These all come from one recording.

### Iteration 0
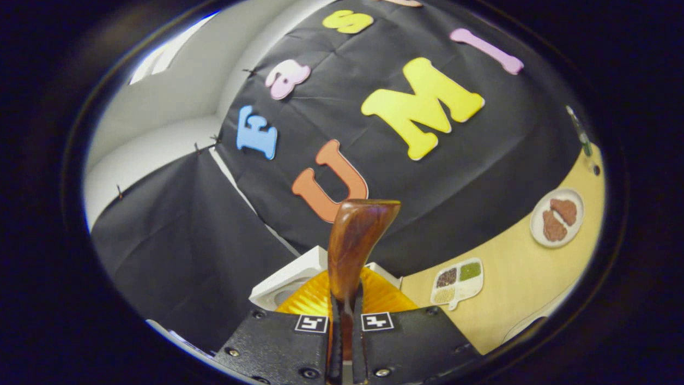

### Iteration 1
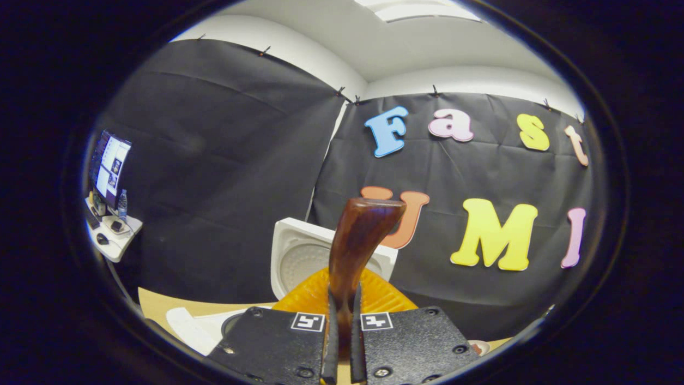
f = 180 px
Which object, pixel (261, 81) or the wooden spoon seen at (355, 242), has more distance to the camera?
Pixel (261, 81), by depth.
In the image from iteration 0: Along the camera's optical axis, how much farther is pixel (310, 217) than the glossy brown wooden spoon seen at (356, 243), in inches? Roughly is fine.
Around 28 inches deeper.
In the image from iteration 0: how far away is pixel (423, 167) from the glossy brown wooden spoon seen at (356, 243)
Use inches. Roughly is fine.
Looks like 21 inches.
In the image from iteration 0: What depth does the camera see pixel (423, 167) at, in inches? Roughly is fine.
21 inches from the camera.
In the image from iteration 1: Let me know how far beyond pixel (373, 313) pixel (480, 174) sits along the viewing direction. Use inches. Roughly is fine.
Pixel (480, 174) is 21 inches farther back.
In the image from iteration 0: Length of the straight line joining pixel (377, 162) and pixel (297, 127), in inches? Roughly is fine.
It comes to 15 inches.
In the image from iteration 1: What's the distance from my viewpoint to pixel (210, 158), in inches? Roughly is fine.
About 25 inches from the camera.
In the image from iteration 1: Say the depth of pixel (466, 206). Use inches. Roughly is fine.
Approximately 23 inches.
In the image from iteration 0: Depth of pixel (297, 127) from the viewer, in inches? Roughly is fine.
About 28 inches.
